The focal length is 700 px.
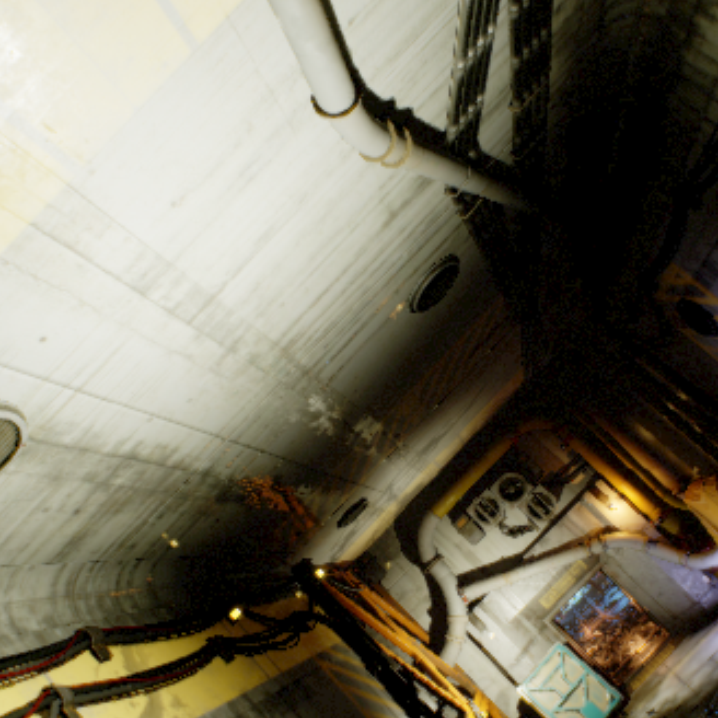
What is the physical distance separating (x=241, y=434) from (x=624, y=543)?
40.5 ft

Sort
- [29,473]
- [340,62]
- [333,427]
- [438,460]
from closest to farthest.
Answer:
[340,62] < [29,473] < [333,427] < [438,460]

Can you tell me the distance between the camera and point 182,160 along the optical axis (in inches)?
170

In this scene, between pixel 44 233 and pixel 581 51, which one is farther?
pixel 581 51

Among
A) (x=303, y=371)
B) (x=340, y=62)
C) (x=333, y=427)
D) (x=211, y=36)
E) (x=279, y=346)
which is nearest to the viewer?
(x=211, y=36)

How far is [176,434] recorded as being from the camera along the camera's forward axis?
650 centimetres

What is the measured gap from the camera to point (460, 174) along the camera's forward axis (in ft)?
21.0

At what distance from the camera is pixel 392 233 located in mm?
6886

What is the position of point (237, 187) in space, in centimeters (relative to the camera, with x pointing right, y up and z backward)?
(-77, 110, -482)

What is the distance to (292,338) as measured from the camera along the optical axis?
686 cm

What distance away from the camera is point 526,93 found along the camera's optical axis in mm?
6652

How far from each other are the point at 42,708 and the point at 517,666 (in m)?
13.8

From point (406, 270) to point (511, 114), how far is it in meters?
1.86

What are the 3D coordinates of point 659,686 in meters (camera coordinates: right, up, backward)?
(6.73, -7.31, -14.49)

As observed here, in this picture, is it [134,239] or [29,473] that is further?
[29,473]

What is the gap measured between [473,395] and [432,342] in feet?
16.1

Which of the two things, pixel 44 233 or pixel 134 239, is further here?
pixel 134 239

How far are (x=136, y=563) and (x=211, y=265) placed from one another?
13.8ft

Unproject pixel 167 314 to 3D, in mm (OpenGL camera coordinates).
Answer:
(-1348, 291, -5194)

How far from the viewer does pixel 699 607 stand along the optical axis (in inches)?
625

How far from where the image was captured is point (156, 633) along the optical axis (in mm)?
7460

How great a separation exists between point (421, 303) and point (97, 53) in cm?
548

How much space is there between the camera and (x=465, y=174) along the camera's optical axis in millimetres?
6481
